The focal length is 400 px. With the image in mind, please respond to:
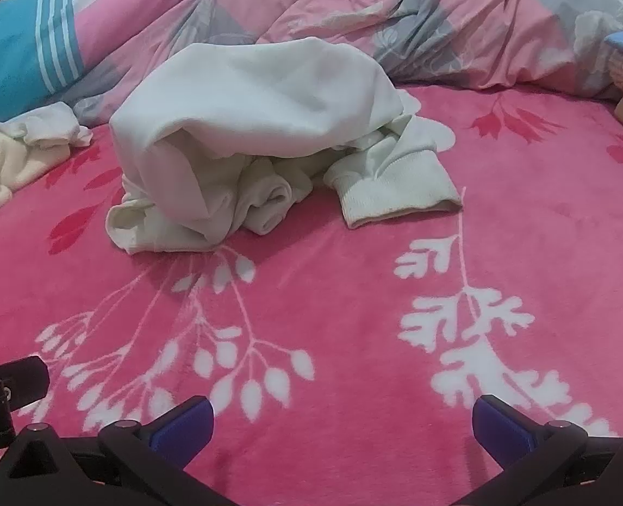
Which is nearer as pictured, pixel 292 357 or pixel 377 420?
pixel 377 420

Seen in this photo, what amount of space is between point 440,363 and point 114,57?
69.3cm

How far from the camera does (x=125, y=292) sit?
0.821 ft

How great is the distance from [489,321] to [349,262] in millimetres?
89

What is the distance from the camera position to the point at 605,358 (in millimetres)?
167

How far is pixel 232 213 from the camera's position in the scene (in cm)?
26.4

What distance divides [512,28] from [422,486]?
59.4 cm

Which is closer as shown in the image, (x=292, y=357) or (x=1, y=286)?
(x=292, y=357)

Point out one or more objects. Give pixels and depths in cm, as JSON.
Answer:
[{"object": "bed", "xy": [348, 311], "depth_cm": 21.5}]

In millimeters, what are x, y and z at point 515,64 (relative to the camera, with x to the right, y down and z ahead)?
(282, -281, 490)

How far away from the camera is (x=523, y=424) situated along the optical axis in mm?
92

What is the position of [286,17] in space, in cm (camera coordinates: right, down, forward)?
(-4.9, -38.8, 59.1)

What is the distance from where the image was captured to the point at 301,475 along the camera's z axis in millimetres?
146

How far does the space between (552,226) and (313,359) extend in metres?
0.200

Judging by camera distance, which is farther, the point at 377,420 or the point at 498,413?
the point at 377,420

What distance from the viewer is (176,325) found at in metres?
0.219

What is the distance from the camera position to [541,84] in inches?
20.06

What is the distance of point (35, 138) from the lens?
0.471m
